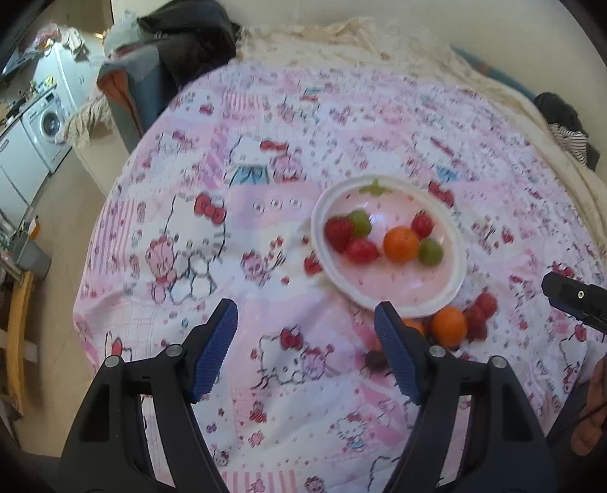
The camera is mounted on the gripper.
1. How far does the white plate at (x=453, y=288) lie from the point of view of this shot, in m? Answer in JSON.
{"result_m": 0.219}
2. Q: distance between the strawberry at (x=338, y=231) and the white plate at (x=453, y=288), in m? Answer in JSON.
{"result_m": 0.147}
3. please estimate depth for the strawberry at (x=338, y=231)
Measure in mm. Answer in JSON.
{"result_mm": 246}
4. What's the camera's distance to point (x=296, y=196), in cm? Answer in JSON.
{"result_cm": 28.2}
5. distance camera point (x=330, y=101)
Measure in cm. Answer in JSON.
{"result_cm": 44.5}
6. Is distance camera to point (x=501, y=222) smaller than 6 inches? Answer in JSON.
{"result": false}
